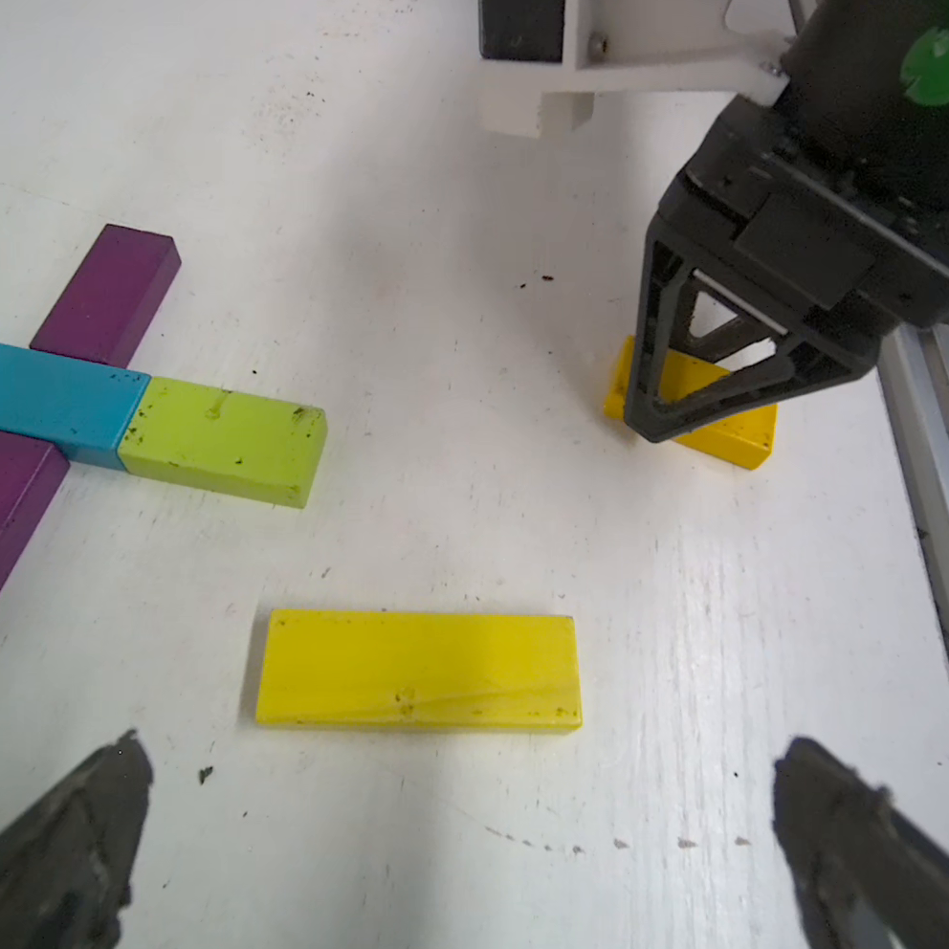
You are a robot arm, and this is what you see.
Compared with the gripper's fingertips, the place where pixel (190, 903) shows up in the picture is lower.
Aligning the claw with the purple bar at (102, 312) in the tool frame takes 13cm left and 1cm up.
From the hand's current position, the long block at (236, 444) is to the left.
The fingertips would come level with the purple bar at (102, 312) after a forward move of 16cm.
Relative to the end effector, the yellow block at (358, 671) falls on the left.
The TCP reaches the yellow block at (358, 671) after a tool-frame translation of 3cm left, 6cm down and 7cm forward.
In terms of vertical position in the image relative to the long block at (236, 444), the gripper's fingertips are further down.
